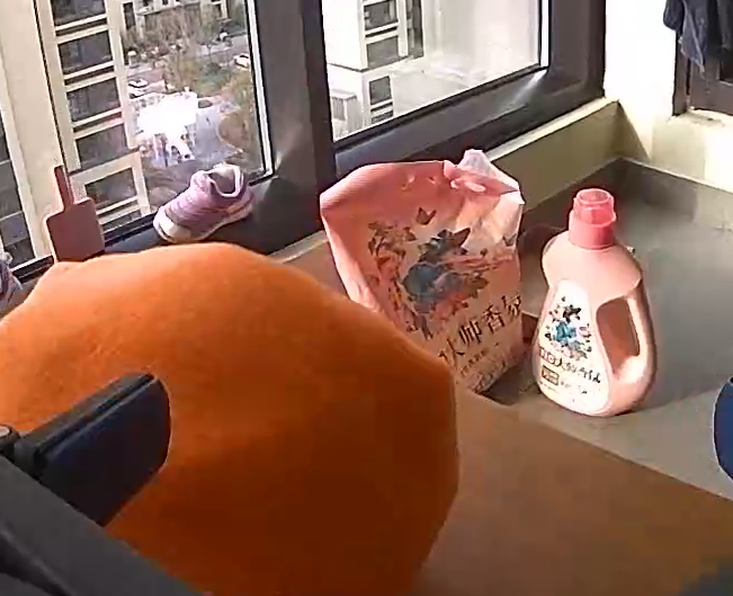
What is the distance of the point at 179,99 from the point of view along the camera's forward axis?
3.997 feet

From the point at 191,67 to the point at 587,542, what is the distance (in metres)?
1.06

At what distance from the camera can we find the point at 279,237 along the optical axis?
124.8cm

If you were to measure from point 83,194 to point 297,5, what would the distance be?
0.41 m

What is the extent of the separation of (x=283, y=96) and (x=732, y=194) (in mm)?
980

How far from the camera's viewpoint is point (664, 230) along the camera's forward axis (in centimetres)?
164.7

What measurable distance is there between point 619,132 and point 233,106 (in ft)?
3.04

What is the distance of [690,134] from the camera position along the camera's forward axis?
1672mm

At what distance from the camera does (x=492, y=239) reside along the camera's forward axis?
1099 mm

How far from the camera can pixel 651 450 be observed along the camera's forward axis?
111.4 cm

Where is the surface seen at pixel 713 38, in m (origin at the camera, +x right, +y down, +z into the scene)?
(0.682, -0.502, 1.499)

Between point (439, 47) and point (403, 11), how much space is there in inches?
5.70

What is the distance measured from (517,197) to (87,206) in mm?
589

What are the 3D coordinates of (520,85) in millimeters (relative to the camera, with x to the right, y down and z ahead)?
(327, -451, 1728)

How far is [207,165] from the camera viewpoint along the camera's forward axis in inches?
50.69

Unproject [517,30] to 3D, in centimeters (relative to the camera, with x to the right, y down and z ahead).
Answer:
(33.5, -59.6, 179.4)

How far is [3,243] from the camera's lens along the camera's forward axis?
1.09 m

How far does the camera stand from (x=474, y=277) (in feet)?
3.98
